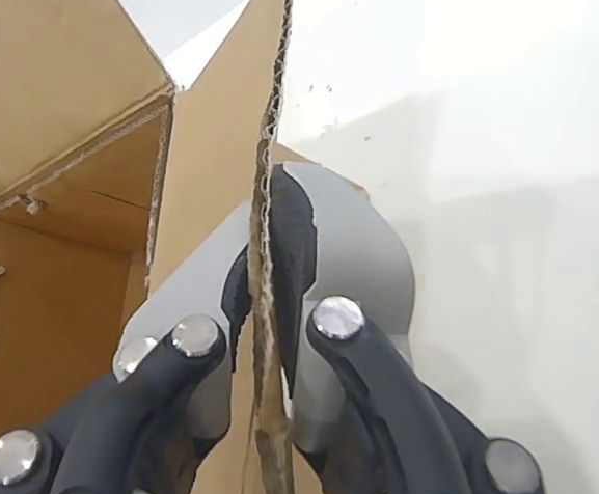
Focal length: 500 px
Say whether the surface at 385,10 is located less than 500 millimeters from the camera that shot this.
Yes.
Say whether the surface at 517,408 is located less than 200 millimeters from the camera that shot this.
No.
Say whether the surface at 356,23 is located less than 800 millimeters from the camera that shot this.
Yes.
Say whether the surface at 83,188 is located less than 200 millimeters from the camera that shot this.
No.
Say whether the surface at 502,136 is located less than 500 millimeters from the camera that shot this.
Yes.
Say whether the surface at 158,133 is located less than 150 millimeters from the camera that shot this.
No.
Tell me how far it is between the surface at 385,10 and the surface at 83,188. Use millimetres.
264 millimeters.
